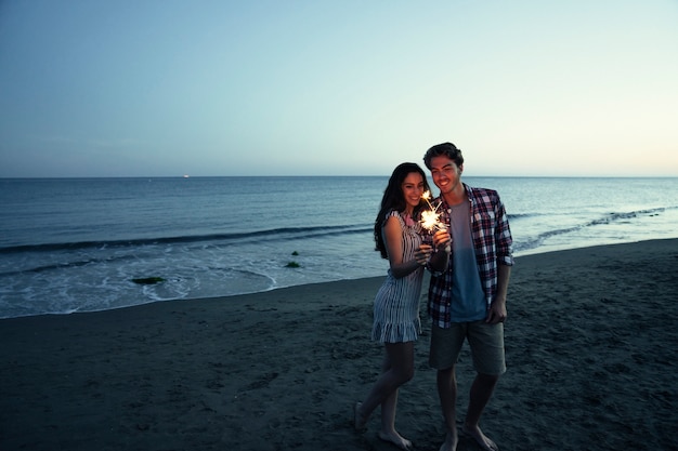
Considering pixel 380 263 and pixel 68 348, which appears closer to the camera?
pixel 68 348

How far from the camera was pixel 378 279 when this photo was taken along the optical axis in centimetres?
1250

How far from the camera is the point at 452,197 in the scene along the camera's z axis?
3322mm

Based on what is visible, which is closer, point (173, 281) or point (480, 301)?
point (480, 301)

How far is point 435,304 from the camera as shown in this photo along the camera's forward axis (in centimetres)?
335

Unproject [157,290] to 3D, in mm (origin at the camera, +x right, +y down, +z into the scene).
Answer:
(-5172, 1853, 11781)

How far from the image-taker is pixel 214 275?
13.9m

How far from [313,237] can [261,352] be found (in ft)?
55.3

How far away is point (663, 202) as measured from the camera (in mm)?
45656

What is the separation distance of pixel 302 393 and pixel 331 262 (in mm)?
11389

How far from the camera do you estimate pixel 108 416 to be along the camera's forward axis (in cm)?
445

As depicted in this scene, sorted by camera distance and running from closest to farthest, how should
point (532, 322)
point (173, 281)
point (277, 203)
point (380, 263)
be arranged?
point (532, 322)
point (173, 281)
point (380, 263)
point (277, 203)

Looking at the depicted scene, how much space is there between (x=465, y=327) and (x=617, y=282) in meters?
7.86

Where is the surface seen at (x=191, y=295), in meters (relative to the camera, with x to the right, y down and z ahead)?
(-4.02, 1.92, 11.24)

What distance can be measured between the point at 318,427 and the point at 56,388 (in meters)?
3.57

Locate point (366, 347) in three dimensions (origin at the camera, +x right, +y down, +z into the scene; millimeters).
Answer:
(425, 1885, 6363)

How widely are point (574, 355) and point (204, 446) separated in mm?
4787

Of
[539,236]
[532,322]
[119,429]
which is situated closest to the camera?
[119,429]

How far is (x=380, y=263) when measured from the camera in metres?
15.9

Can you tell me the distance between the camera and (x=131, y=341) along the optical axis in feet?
24.1

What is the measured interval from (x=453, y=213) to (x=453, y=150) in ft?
1.63

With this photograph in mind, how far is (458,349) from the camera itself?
339 centimetres
